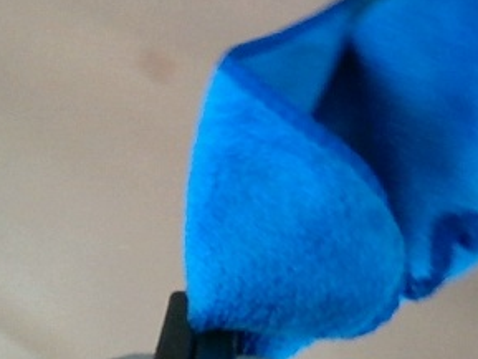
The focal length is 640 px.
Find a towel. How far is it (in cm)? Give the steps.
Location: (386, 141)
Edges: (312, 16), (459, 275)
Size in the image = √((459 - 312)² + (275 - 16)²) = 298 px
True size ≈ 8.7 cm
Depth = focal length · true size / size in the image = 640 · 8.7 / 298 = 18.7 cm
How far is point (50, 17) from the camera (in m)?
0.574
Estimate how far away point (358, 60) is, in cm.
19.0
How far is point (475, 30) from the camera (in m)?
0.204
